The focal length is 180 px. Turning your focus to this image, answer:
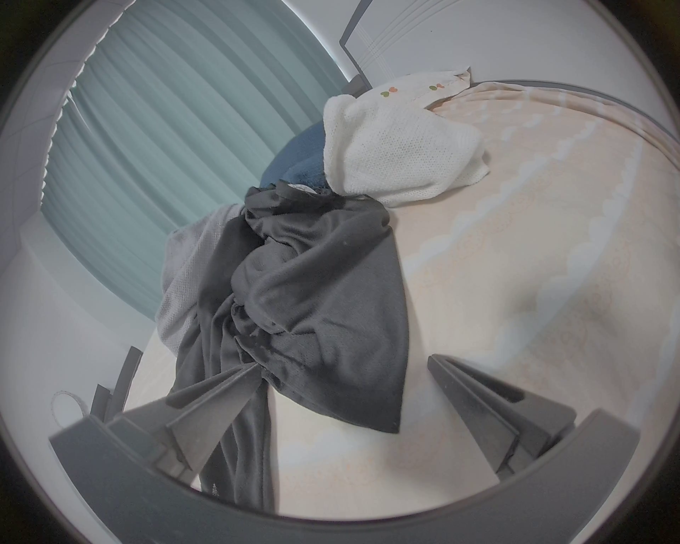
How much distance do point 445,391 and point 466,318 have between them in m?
0.038

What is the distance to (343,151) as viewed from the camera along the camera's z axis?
139 millimetres

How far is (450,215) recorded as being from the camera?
12.7cm

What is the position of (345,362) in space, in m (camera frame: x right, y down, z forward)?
(0.004, 0.050, 0.097)

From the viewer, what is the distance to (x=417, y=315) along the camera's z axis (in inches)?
3.89

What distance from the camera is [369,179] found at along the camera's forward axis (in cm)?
15.1

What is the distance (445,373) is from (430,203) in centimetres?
13.8

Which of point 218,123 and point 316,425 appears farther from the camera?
point 218,123

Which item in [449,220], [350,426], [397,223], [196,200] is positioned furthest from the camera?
[196,200]

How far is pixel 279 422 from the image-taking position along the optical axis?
0.330ft

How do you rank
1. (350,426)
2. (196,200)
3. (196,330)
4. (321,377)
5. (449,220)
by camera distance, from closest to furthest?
(350,426), (321,377), (449,220), (196,330), (196,200)

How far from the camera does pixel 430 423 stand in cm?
6.1

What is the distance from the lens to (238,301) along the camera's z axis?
0.545 feet

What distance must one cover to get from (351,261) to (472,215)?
9.9 centimetres

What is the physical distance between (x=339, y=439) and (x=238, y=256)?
198 millimetres

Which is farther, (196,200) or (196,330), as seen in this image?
(196,200)

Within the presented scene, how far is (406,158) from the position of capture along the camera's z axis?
127 millimetres

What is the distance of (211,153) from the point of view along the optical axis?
0.976 m

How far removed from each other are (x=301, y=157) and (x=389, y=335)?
0.207 m

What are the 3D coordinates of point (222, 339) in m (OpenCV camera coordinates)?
(-0.113, 0.065, 0.153)

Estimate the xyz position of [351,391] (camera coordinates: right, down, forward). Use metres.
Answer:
(0.006, 0.062, 0.086)

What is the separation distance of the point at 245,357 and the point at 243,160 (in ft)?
4.590
